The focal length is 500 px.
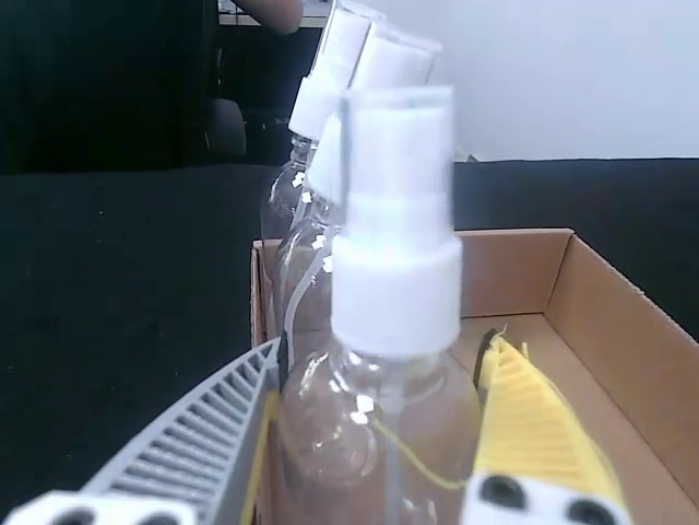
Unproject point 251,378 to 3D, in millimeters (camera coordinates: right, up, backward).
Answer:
(-19, -27, -110)

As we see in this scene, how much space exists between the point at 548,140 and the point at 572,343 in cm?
93.3

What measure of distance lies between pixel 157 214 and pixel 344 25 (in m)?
0.256

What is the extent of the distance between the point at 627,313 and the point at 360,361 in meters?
0.167

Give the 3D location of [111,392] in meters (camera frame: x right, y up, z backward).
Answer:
(-0.100, -0.060, -0.223)

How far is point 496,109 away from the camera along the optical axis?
4.141 feet

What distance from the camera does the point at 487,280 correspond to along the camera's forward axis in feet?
0.857

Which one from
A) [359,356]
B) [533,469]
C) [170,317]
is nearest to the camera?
[533,469]

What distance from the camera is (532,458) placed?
84 millimetres

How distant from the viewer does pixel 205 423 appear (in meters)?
0.094

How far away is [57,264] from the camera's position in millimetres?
300

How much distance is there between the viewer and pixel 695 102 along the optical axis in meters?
0.736

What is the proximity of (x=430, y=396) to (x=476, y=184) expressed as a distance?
0.363m

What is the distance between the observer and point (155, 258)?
31.3 cm

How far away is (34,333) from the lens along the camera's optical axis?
250 millimetres

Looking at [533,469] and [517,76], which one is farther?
[517,76]

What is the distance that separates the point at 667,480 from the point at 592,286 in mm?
86

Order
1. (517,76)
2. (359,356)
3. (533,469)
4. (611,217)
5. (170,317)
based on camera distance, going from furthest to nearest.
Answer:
(517,76)
(611,217)
(170,317)
(359,356)
(533,469)

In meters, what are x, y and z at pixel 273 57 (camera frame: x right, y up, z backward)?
(-0.205, 0.644, -1.616)

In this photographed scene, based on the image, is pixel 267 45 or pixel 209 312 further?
pixel 267 45

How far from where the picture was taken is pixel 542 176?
0.463 metres

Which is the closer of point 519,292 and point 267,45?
point 519,292

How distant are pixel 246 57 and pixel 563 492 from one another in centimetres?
172.2
